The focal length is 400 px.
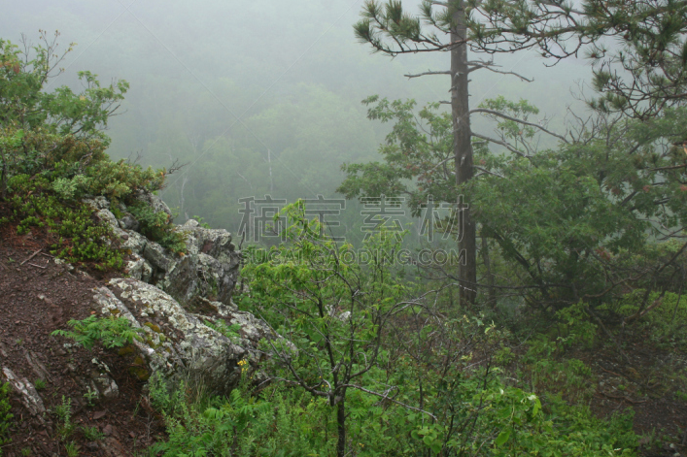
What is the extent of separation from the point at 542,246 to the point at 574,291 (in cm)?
173

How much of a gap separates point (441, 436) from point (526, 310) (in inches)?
350

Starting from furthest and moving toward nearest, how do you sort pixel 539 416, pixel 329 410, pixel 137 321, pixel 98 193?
1. pixel 98 193
2. pixel 137 321
3. pixel 329 410
4. pixel 539 416

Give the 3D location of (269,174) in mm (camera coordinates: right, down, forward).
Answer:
(-12160, -8991, 67176)

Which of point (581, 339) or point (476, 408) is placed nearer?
point (476, 408)

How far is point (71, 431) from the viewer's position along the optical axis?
2648mm

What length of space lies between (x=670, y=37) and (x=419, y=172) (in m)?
7.27

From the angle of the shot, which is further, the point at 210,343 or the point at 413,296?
the point at 413,296

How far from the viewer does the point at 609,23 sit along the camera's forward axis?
465 centimetres

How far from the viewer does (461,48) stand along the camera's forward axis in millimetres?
9477

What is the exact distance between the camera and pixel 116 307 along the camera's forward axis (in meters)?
3.62

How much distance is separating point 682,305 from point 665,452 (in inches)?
233

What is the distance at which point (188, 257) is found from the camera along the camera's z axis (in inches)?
202

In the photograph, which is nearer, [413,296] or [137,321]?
[137,321]

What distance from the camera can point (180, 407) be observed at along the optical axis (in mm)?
3084

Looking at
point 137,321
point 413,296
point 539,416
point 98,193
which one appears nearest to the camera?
point 539,416

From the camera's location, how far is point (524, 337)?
936 cm

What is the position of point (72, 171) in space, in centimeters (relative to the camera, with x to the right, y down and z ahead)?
(-329, -70, 498)

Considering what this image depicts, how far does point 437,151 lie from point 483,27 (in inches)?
289

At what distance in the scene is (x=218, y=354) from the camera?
3.78 m

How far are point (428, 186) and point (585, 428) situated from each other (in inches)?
278

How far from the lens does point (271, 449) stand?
8.90ft

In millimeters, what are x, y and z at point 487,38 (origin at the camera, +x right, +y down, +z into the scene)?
(1948, -2574, 5446)
